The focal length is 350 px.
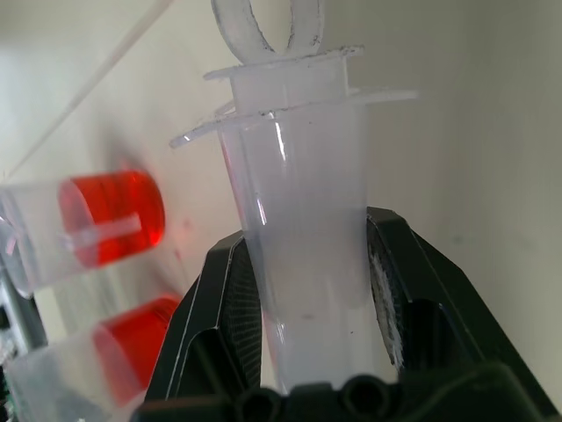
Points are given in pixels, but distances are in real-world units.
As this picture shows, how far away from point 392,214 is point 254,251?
34mm

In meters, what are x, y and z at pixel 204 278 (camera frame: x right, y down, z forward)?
(-0.015, 0.014, 0.072)

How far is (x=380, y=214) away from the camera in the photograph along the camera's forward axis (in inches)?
3.28

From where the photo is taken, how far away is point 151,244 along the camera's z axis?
9.46 inches

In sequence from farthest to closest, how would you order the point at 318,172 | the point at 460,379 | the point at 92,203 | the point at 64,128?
the point at 64,128 → the point at 92,203 → the point at 318,172 → the point at 460,379

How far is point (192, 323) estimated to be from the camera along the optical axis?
2.48 inches

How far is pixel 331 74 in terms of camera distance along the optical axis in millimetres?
74

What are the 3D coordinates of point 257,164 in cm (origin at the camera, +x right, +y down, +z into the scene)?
(-0.4, -1.0, 7.8)

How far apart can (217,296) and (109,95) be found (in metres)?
0.23

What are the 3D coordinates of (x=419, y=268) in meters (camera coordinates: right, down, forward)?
(0.027, 0.011, 0.065)

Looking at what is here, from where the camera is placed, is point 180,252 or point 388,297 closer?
point 388,297

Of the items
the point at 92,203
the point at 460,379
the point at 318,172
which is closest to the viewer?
the point at 460,379

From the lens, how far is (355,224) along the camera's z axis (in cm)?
8.3

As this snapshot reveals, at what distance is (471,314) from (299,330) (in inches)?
1.79

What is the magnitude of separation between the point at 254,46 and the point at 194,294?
0.05 m

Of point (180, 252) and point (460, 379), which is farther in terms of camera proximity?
point (180, 252)

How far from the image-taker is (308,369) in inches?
3.87

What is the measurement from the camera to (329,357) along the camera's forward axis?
0.10m

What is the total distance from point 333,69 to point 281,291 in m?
0.05

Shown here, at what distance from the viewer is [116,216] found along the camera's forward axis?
0.22 metres

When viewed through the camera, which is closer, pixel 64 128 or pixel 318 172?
pixel 318 172

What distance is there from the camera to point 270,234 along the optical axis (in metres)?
0.08

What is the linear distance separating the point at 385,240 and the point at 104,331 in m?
0.21
